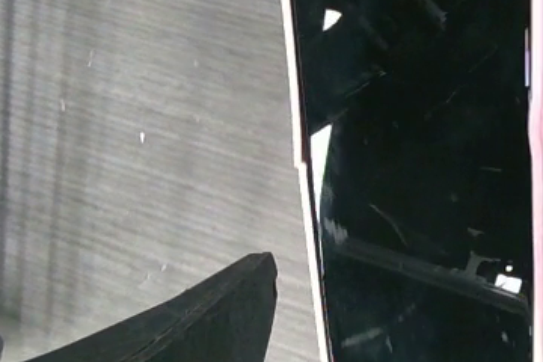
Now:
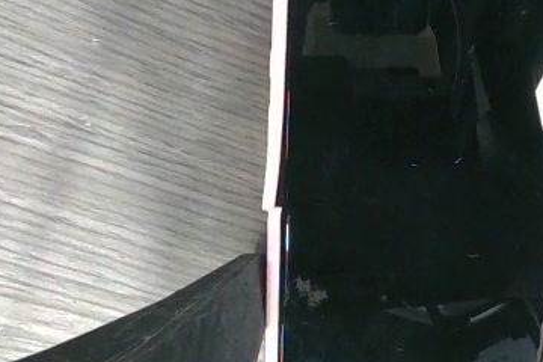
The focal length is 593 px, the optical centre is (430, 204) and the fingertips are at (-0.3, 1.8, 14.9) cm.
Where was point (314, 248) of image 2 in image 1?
[334, 195]
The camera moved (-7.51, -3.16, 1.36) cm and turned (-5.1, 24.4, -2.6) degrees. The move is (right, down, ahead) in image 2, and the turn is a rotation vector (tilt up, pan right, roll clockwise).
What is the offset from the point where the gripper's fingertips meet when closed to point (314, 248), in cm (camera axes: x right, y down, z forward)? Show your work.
In image 1: (334, 195)
Lens distortion: small
Without the rotation = (334, 195) rotated by (5.1, -24.4, 2.6) degrees = (36, 123)
Parallax in x = 36 - 314 = -278 px
Pixels from centre = 36 - 430 = -394 px
Depth = (focal length * move right - pixels from centre * move ahead) / parallax = (593 * (-7.51) - (-394) * 1.36) / (-278) = (-4453.43 - (-535.84)) / (-278) = -3917.59 / (-278) = 14.1 cm
Right of the camera = (x - centre x) * depth / focal length = (314 - 430) * 14.1 / 593 = -2.8 cm
Down from the camera = (y - centre y) * depth / focal length = (248 - 204) * 14.1 / 593 = 1.0 cm
From the fingertips = (right, down, depth) - fingertips = (-2.8, 1.0, 14.1) - (-0.3, 1.8, 14.9) = (-2.5, -0.8, -0.8) cm
Between the fingers? maybe
